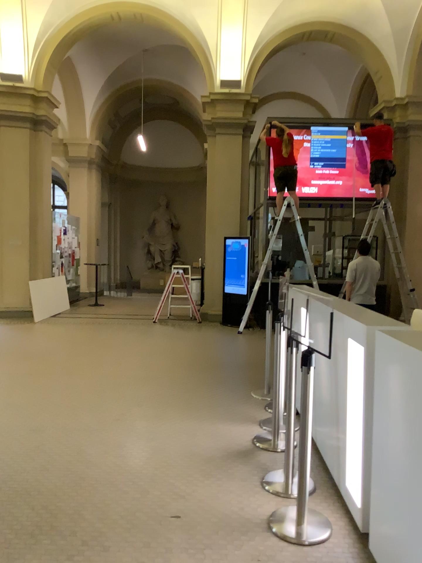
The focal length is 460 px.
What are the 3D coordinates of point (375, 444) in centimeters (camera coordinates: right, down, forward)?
(77, 77, 217)

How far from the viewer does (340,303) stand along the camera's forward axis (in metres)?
2.82

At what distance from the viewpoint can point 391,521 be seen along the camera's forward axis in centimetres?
200

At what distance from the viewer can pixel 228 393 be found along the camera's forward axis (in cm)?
486

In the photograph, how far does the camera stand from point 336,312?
2.82 metres

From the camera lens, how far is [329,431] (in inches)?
120

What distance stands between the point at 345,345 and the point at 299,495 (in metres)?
0.86

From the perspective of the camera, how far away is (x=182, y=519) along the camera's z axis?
2.61 m

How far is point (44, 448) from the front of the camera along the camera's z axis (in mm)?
3475

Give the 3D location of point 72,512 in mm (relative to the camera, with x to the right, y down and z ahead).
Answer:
(-795, 1326, 2646)

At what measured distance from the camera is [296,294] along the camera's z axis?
300cm

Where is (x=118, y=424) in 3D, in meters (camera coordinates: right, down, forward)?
(-0.79, 1.23, 3.95)

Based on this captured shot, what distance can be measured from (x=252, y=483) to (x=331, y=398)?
0.76m

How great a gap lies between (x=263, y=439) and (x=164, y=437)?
787mm

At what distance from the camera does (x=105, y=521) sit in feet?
8.43
